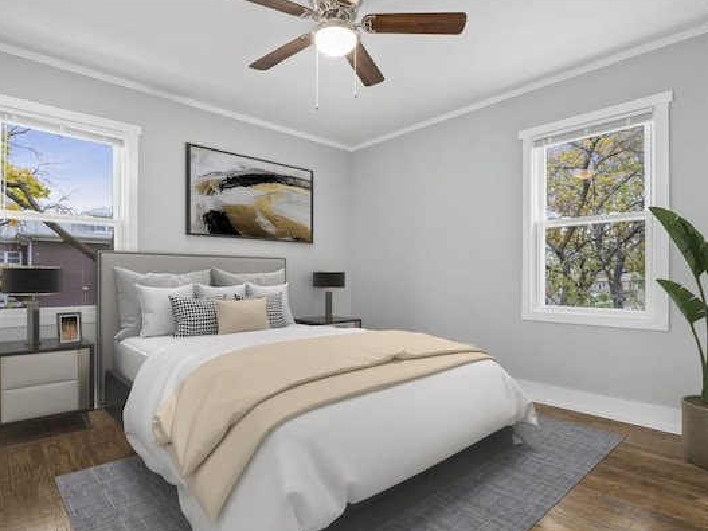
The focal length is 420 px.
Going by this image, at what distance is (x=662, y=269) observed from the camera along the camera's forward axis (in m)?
2.89

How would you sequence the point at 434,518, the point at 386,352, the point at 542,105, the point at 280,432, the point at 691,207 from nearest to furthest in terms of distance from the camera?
1. the point at 280,432
2. the point at 434,518
3. the point at 386,352
4. the point at 691,207
5. the point at 542,105

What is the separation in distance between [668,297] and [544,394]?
1.22 metres

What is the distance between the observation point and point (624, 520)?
1.82 meters

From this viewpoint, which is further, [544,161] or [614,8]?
[544,161]

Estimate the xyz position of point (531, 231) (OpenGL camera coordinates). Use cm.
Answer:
(155, 29, -363)

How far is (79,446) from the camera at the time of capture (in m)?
2.66

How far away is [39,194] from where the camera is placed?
331 centimetres

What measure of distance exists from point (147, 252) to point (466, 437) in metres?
3.03

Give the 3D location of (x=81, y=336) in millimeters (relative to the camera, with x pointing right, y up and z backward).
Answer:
(-2019, -532, -3120)

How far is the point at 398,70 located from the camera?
3.39 metres

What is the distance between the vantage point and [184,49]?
310 cm

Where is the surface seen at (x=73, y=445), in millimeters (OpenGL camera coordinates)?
(-1804, -1162, -2681)

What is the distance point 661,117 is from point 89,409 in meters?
4.56

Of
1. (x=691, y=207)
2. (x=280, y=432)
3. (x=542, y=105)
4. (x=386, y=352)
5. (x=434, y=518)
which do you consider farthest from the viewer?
(x=542, y=105)

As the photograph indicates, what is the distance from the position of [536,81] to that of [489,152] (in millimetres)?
679

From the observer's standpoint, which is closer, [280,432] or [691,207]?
[280,432]

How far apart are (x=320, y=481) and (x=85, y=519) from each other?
46.6 inches

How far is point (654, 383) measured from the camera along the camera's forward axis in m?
2.93

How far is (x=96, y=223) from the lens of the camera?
138 inches

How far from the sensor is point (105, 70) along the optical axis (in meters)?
3.46

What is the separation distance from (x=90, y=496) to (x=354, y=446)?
1419 millimetres

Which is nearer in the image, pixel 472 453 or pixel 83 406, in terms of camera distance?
pixel 472 453
